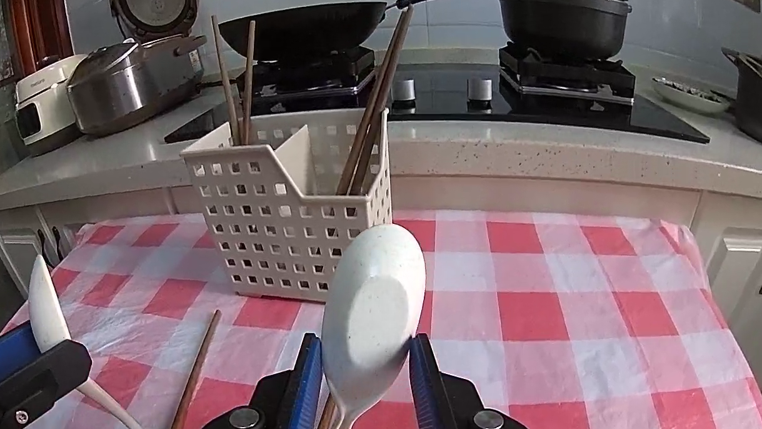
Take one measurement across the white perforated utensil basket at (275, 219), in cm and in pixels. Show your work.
Actual size ≈ 16.3 cm
Opposite edges: (283, 114), (292, 298)
Size in pixels = √((292 − 283)² + (298 − 114)²) = 184 px
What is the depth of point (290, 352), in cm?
29.2
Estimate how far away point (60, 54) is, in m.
0.880
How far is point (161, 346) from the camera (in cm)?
30.6
